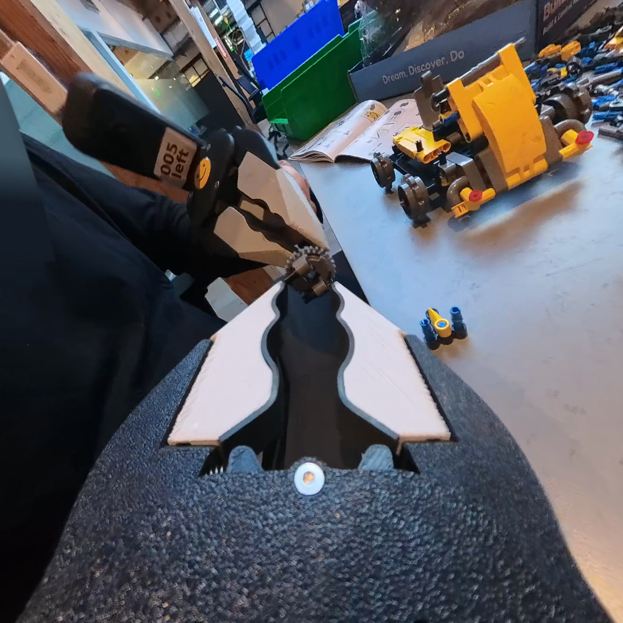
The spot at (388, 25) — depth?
About 430 mm.
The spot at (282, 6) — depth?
About 4742 mm.
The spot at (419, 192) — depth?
About 203 mm.
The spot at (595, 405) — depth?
About 106 mm.
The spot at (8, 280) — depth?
About 194 mm.
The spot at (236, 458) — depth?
About 58 mm.
